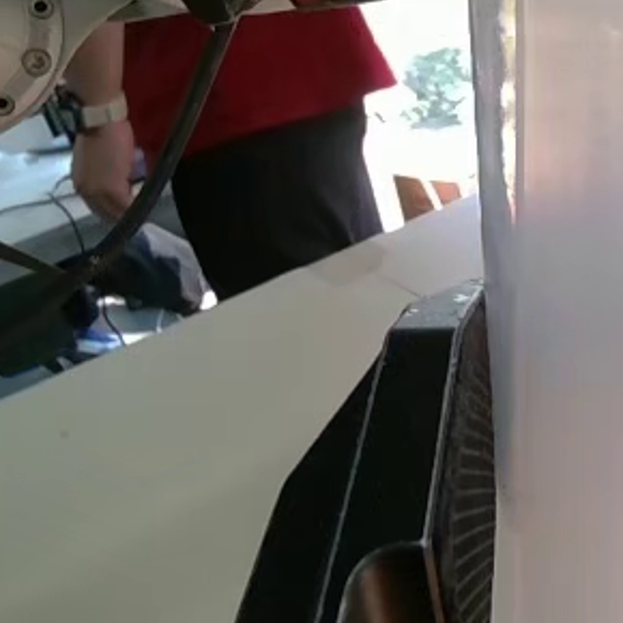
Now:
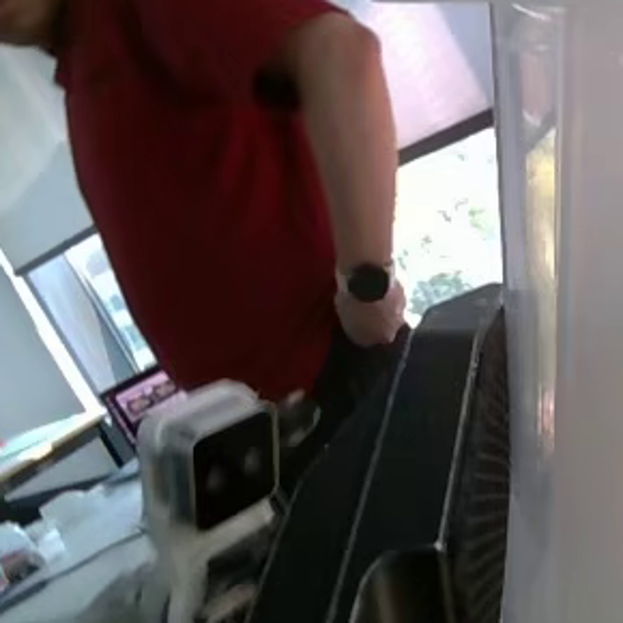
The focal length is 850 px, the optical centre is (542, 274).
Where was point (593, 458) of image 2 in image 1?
moved
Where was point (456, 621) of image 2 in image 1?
on the gripper
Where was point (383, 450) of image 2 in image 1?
on the gripper
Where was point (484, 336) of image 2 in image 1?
on the gripper
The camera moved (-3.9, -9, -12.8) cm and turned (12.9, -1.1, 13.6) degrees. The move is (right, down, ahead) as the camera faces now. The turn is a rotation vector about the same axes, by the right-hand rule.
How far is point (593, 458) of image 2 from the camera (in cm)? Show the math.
Match in image 1: it moved, so can't triangulate
Depth by eye ≈ 8.7 cm
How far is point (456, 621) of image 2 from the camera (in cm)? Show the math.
Match in image 1: it moves with the camera, so can't triangulate
Depth by eye ≈ 6.2 cm
